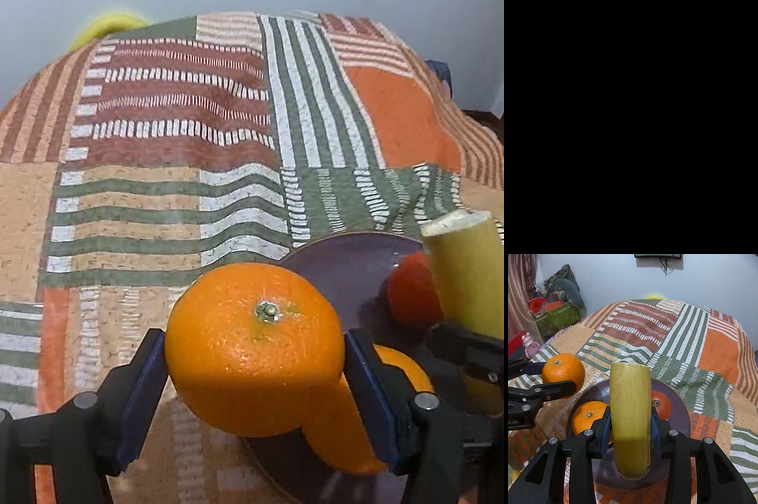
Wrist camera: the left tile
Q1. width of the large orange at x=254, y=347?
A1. About 50mm

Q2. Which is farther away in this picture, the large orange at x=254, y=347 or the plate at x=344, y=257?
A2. The plate

